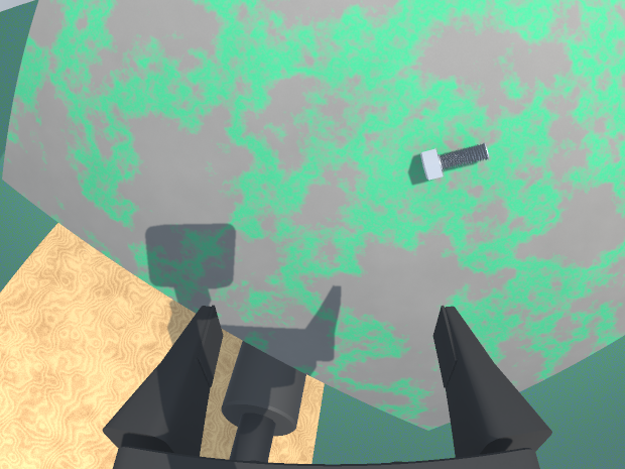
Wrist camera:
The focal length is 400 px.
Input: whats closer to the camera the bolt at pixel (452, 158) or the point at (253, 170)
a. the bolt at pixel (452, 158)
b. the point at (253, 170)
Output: a
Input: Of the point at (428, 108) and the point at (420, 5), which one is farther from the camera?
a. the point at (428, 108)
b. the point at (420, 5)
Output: a
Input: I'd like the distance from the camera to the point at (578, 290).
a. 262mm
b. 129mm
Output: a
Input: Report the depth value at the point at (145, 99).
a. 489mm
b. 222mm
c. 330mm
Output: b
